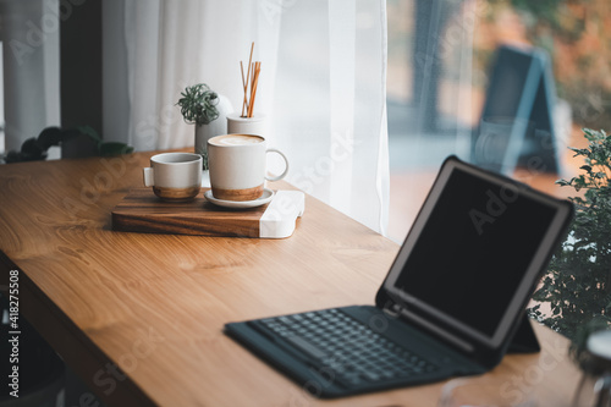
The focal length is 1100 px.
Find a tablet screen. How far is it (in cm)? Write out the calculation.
Position in the image: (475, 252)
Opposite edges: (425, 318), (527, 187)
Span in pixels = sqrt((527 - 425)^2 + (318 - 187)^2) = 166 px
True span: about 16.9 cm
Distance from the camera = focal length * true span / span in pixels = 1100 * 16.9 / 166 = 112.0 cm
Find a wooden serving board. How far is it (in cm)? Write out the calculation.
Position in the image: (208, 215)
Opposite edges: (113, 215), (298, 215)
Span in pixels = 298 - 113 = 185 px
True span: about 23.5 cm
Distance from the camera = focal length * true span / span in pixels = 1100 * 23.5 / 185 = 139.7 cm
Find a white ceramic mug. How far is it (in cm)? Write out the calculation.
Position in the image: (240, 166)
Opposite edges: (208, 164), (287, 169)
Span in pixels = sqrt((287 - 208)^2 + (169 - 164)^2) = 79 px
True span: about 10.2 cm
Distance from the camera = focal length * true span / span in pixels = 1100 * 10.2 / 79 = 142.0 cm
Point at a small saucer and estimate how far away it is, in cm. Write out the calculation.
Position in the image: (241, 203)
Opposite edges: (205, 198), (273, 197)
Span in pixels = sqrt((273 - 205)^2 + (198 - 197)^2) = 68 px
True span: about 8.9 cm
Distance from the camera = focal length * true span / span in pixels = 1100 * 8.9 / 68 = 144.0 cm
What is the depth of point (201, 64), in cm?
175.1
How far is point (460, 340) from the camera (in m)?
1.105
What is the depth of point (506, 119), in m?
1.817
